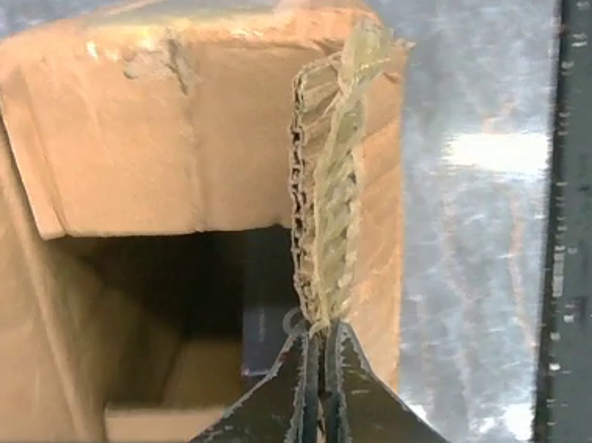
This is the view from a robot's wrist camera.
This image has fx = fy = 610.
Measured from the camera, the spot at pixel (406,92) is 40.8 cm away.
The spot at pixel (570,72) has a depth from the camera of 38.4 cm.
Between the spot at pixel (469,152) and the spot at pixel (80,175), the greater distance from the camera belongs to the spot at pixel (469,152).
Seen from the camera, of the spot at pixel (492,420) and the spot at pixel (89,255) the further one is the spot at pixel (492,420).
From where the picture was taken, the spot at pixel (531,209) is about 38.1 cm away.
